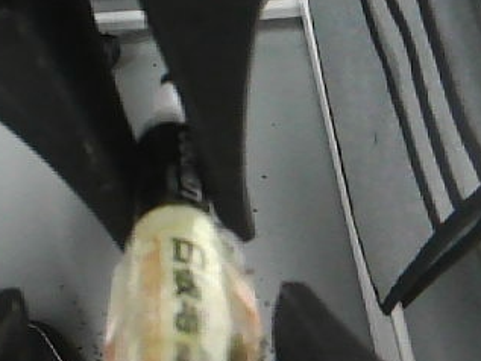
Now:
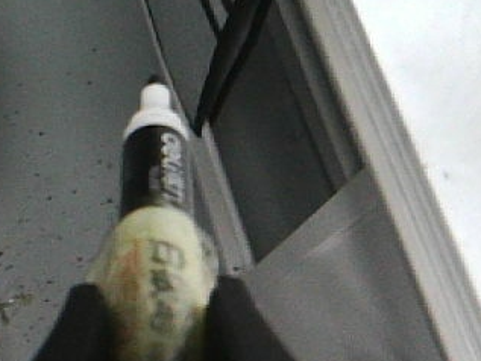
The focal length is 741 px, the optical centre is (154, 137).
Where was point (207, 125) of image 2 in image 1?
[399, 308]
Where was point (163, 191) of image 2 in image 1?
moved
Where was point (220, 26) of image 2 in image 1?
[441, 219]
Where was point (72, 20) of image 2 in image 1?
[245, 143]
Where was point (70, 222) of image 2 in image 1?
hidden
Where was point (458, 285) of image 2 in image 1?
out of view
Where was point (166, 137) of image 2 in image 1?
moved
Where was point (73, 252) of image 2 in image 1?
out of view
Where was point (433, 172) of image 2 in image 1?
out of view
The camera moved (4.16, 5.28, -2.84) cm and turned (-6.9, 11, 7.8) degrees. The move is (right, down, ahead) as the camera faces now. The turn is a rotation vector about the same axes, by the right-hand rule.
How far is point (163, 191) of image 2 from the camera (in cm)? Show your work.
Match in image 1: it moved, so can't triangulate
Depth by eye ≈ 13.6 cm
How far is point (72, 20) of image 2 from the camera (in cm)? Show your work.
Match in image 1: (245, 143)
Lens distortion: small
Without the rotation = (245, 143) rotated by (6.9, -11, -7.8) degrees = (96, 51)
Shift in y = 51 − 20 = 31 px
Pixels from centre = 51 − 137 = -86 px
Depth = (focal length × move down − pixels from centre × move ahead) ÷ shift = (741 × 5.28 − (-86) × (-2.84)) ÷ 31 = (3912.48 − 244.24) ÷ 31 = 3668.24 ÷ 31 = 118.3 cm
